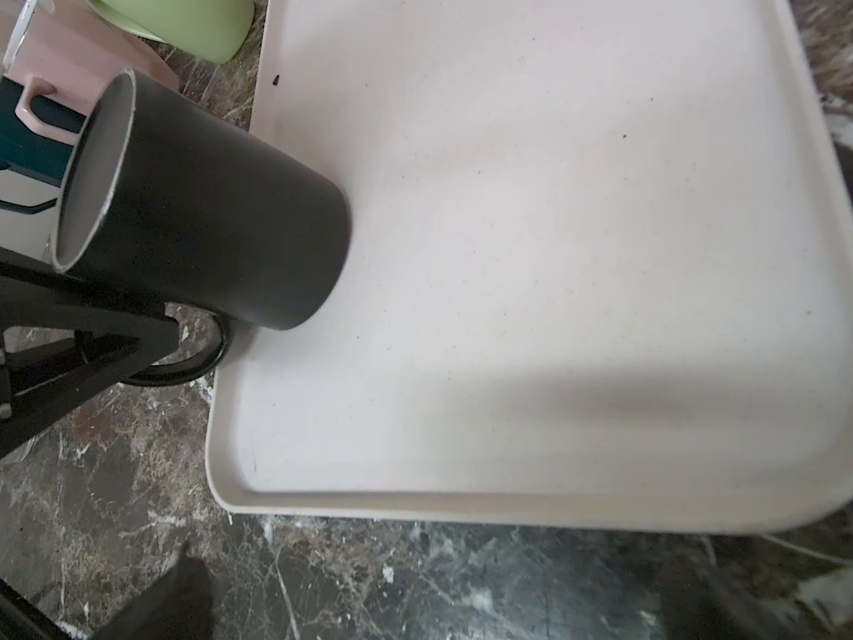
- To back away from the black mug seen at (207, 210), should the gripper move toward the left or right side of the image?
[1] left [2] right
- 2
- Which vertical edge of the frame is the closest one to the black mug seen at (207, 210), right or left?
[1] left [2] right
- 1
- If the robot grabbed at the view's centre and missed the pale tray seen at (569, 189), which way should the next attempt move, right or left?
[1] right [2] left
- 1
